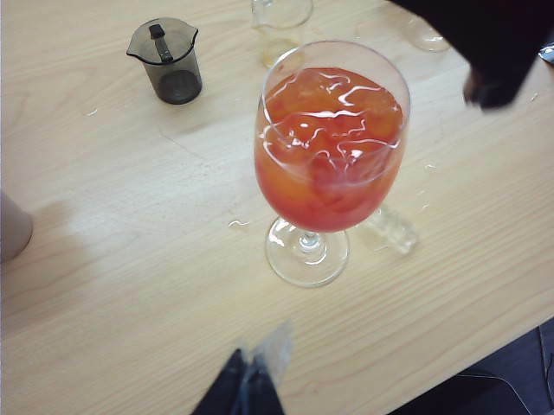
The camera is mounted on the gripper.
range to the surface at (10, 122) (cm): 40
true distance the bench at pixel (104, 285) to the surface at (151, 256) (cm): 4
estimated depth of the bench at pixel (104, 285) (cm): 33
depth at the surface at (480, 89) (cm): 14
